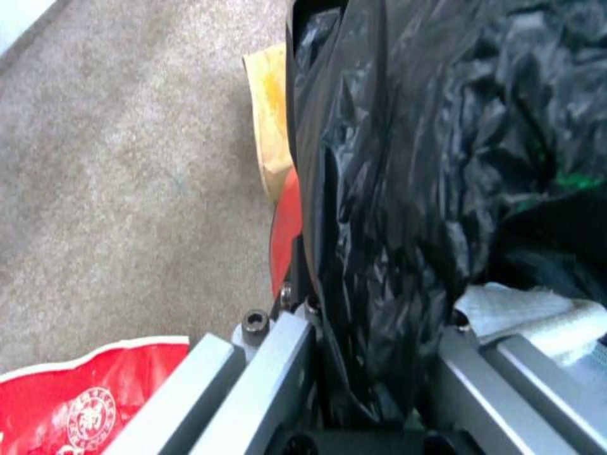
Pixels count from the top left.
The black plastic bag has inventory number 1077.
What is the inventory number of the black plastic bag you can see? Its inventory number is 1077.
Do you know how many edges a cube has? Twelve edges
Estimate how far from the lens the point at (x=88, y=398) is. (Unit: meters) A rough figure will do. 0.27 meters
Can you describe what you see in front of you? A shiny black plastic bag fills much of the view by my gripper, with a red item with a white logo, a tan paper item and some white crumpled material around it, and a speckled beige-grey floor below.
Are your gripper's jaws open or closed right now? They look at least partly open, with black plastic between them.
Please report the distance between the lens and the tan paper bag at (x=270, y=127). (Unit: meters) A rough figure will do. 0.36 meters
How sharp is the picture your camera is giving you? It is somewhat soft and grainy, without much fine detail.
